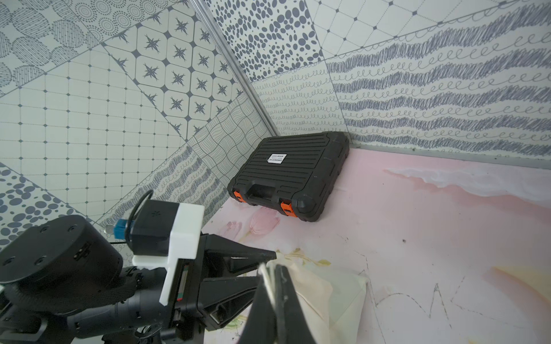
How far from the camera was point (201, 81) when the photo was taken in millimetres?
724

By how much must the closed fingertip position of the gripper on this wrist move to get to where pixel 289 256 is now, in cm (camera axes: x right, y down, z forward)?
(4.0, 15.5, 38.2)

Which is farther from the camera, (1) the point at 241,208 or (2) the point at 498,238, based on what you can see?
(1) the point at 241,208

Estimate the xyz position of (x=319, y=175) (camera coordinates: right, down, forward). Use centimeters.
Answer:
(12.3, 1.8, 50.8)

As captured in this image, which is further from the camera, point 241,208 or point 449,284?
point 241,208

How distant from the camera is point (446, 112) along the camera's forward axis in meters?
0.413

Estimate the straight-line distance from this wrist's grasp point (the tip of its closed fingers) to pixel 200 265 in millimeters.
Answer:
133

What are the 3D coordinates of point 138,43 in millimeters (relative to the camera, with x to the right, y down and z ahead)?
(-414, -358, 592)

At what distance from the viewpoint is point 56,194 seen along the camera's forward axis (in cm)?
52.9

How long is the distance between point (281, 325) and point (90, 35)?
78.2 cm

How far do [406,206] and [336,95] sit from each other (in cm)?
33.4

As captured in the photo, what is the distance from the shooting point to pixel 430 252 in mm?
343

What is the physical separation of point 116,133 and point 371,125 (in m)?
0.767

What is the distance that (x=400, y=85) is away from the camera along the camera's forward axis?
0.435 meters

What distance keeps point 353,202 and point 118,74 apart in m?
0.751

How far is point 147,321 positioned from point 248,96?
2.602 feet

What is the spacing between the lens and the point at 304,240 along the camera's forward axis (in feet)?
1.592

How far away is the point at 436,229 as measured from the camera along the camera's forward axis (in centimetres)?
36.1

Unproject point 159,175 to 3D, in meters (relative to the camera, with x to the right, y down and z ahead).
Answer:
(-0.399, 0.025, 0.682)

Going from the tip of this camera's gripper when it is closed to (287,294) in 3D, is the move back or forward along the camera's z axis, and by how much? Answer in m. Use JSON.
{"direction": "back", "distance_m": 0.022}

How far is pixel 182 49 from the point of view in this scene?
0.669 meters

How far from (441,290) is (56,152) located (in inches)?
35.48

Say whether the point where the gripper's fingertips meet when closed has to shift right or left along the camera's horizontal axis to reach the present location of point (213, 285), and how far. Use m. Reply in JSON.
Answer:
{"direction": "left", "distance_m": 0.057}

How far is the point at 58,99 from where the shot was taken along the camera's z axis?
1.656ft

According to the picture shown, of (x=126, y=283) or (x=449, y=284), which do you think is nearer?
(x=126, y=283)

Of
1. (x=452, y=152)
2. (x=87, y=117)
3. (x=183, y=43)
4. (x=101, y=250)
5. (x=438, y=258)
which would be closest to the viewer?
(x=101, y=250)

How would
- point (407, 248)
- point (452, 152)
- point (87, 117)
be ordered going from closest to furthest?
1. point (407, 248)
2. point (452, 152)
3. point (87, 117)
